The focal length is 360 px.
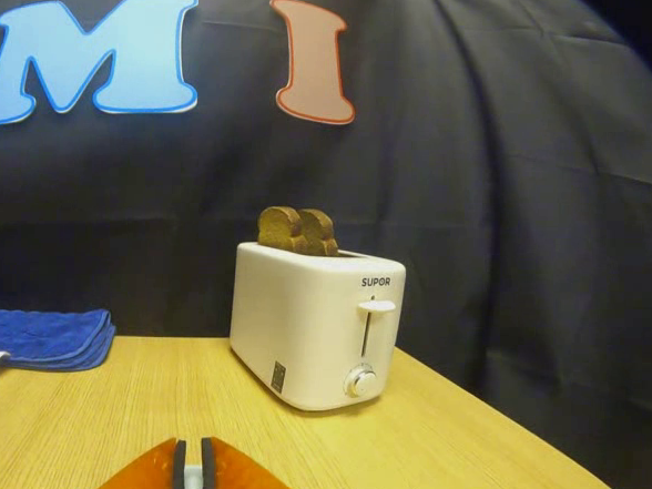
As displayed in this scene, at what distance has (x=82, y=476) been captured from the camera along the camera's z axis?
0.15m

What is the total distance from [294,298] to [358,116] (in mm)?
459

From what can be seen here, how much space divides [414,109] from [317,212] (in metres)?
0.41

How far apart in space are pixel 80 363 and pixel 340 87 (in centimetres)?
66.1

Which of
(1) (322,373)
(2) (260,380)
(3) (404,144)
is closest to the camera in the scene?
(1) (322,373)

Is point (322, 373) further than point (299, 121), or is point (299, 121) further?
point (299, 121)

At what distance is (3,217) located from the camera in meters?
0.35

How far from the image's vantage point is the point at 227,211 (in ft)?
1.69

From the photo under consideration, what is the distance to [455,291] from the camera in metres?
0.59

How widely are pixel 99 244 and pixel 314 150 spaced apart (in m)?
0.39

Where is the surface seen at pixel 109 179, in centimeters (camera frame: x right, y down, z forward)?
(-29.3, -11.6, 42.5)

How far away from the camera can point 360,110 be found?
2.079ft

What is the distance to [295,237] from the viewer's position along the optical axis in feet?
1.27

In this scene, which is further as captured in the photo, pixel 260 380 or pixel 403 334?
pixel 403 334

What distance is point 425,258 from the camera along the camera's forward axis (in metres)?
0.63

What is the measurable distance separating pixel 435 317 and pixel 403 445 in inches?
14.30

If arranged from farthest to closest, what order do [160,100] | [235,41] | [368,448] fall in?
[235,41] > [160,100] > [368,448]

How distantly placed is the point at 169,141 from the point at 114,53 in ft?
0.66

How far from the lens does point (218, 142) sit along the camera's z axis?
1.652 ft

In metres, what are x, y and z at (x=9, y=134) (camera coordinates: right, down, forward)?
(-0.425, -0.211, 0.340)

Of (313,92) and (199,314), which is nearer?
(199,314)

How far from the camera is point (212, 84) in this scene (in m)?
0.50

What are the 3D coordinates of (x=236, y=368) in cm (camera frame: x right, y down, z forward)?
(-10.2, 17.1, 39.7)
